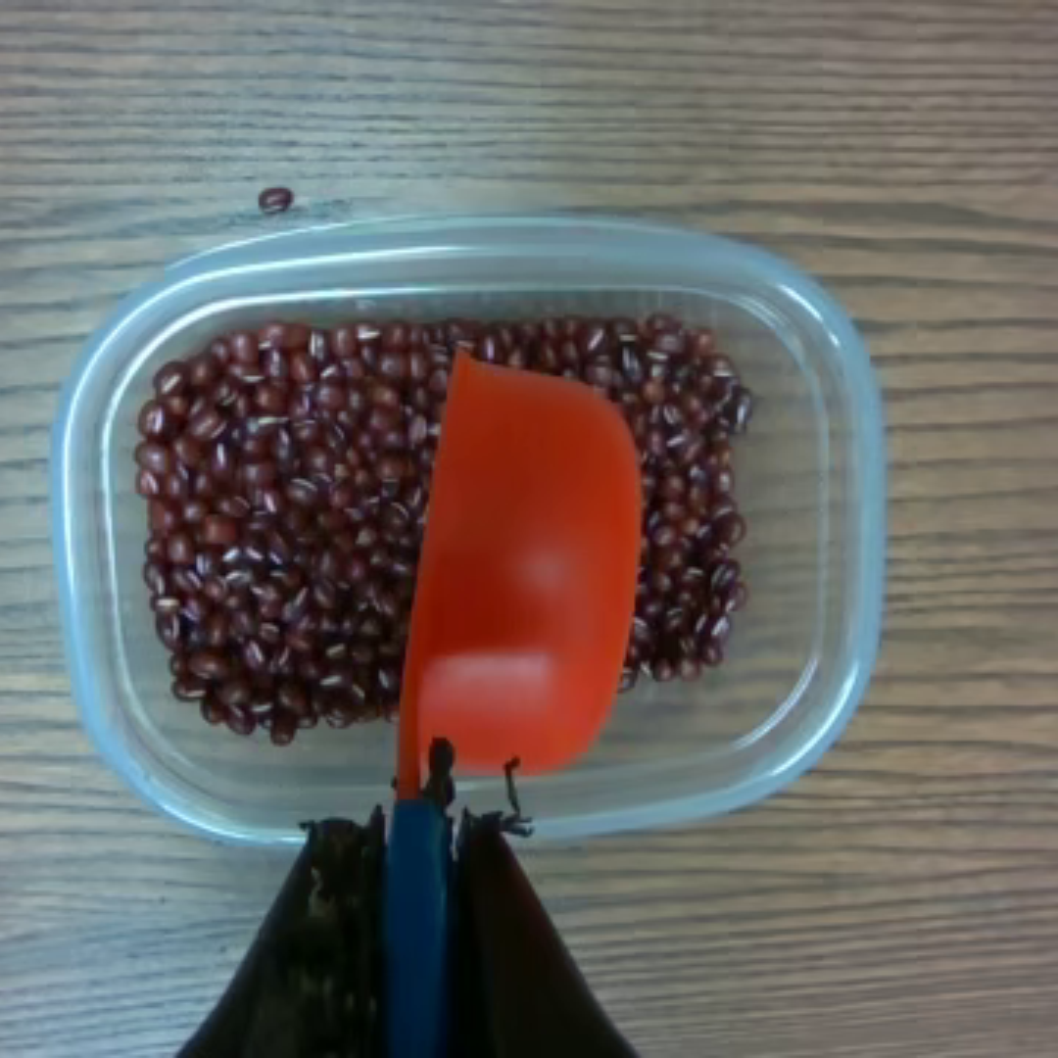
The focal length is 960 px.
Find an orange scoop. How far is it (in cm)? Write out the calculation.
Pixel: (536, 512)
Opposite edges: (499, 768), (557, 381)
Apparent size = √((557 − 499)² + (768 − 381)²) = 391 px
Physical size ≈ 5.4 cm
Depth = focal length × physical size / apparent size = 960 × 5.4 / 391 = 13.3 cm
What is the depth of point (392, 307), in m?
0.203
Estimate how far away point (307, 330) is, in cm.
20.0
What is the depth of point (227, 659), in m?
0.208
